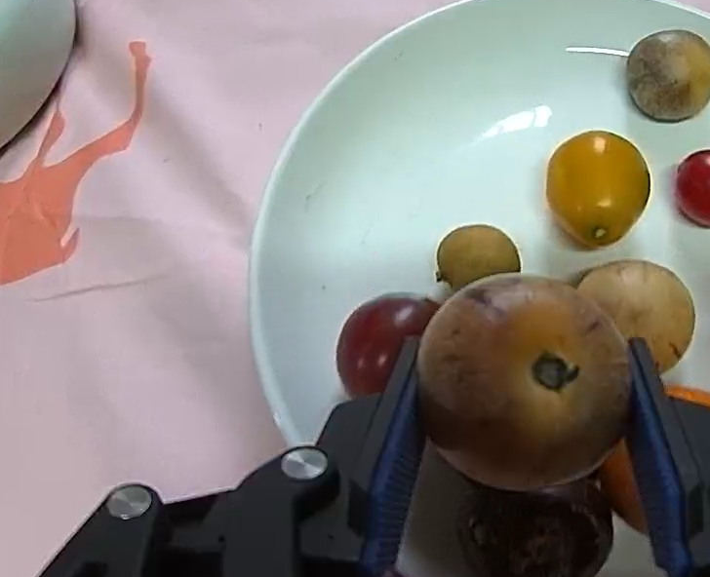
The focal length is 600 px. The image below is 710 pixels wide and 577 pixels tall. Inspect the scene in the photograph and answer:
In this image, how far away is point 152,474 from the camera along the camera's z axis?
21.1 cm

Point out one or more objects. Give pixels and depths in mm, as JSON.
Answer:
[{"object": "table", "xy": [347, 12], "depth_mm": 271}, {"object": "large white plate", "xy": [377, 126], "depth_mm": 231}]

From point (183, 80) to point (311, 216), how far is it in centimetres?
10.9

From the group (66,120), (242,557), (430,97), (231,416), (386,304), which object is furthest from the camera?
(66,120)

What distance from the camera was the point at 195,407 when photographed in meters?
0.22

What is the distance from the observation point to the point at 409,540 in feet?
0.54

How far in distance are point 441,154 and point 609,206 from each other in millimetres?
75

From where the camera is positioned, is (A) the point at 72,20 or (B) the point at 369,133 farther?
(A) the point at 72,20

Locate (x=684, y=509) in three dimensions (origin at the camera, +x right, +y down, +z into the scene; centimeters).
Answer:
(4.2, 3.2, 6.9)

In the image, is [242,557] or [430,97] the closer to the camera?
[242,557]

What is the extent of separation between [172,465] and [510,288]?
0.16 meters

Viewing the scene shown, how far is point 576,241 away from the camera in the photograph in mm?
215

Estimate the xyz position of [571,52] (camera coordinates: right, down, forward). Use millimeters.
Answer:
(92, -103, 233)

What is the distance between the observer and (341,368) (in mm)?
183

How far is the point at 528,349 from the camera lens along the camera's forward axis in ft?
0.32

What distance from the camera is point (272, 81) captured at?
26.3cm

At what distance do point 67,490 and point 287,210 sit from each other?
0.476 ft

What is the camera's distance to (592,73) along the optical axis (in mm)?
233
